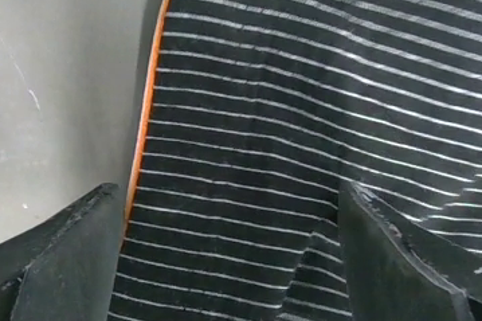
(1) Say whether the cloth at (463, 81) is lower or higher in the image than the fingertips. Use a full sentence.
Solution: The cloth at (463, 81) is higher in the image.
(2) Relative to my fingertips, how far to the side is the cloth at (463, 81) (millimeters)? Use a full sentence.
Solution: Taken left-right from the claw, the cloth at (463, 81) is located 77 mm to the right.
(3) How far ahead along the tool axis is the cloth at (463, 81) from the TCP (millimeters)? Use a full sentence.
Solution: The approach-axis offset between the TCP and the cloth at (463, 81) is 40 mm.
